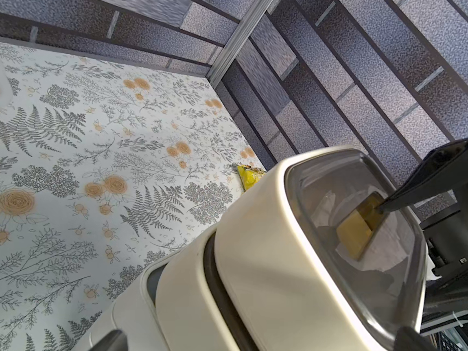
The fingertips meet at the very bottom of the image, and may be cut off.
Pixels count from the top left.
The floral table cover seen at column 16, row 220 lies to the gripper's left.
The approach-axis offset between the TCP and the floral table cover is 25.7 cm.
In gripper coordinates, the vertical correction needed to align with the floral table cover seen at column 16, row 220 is 12.7 cm down.
